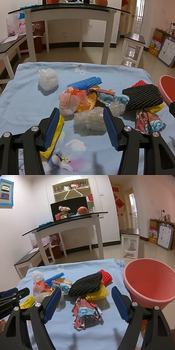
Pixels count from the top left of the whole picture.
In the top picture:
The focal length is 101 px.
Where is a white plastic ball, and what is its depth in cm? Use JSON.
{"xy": [48, 79], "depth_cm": 26.2}
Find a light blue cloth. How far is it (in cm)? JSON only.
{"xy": [19, 106], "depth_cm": 22.5}
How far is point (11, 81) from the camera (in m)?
0.284
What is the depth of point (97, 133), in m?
0.187
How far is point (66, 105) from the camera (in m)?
0.202
